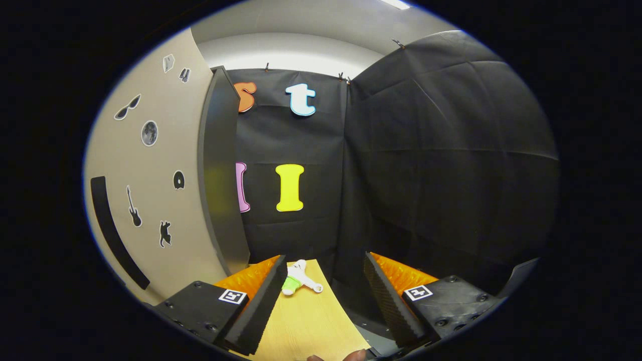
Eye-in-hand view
As far as I can tell, the spot at (252, 119) is 80.1 cm from the camera.
As far as I can tell, the spot at (324, 255) is 112.4 cm from the camera.
As far as I can tell, the spot at (312, 194) is 103.3 cm from the camera.
As far as I can tell, the spot at (248, 273) is 9.8 cm from the camera.
As far as I can tell, the spot at (315, 162) is 102.0 cm from the camera.
